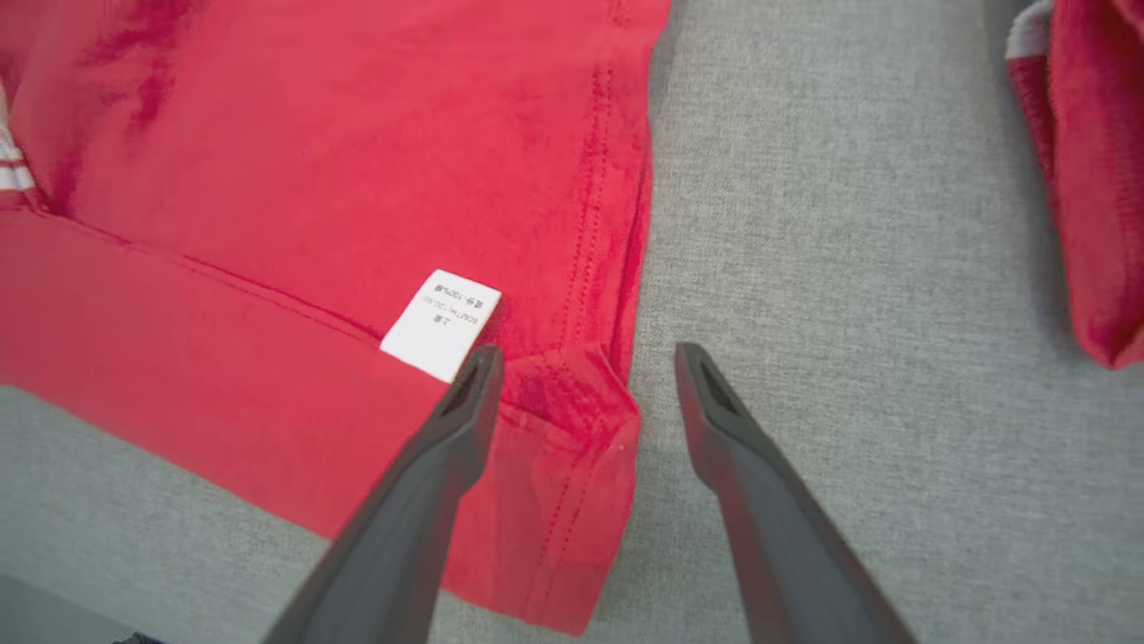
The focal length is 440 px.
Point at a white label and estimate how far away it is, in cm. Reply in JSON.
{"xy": [443, 325], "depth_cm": 13.6}
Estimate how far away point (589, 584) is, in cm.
12.5
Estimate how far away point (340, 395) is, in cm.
14.0
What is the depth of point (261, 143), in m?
0.168
